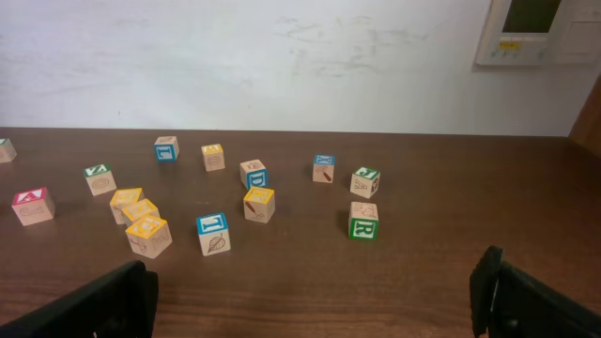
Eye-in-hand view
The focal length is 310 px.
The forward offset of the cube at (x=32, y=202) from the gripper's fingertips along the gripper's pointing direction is 23.4 centimeters.
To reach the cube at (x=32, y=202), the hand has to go left.
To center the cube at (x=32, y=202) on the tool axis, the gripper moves 31.6 centimeters left and 11.4 centimeters down.
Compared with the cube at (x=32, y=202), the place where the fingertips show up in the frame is lower.
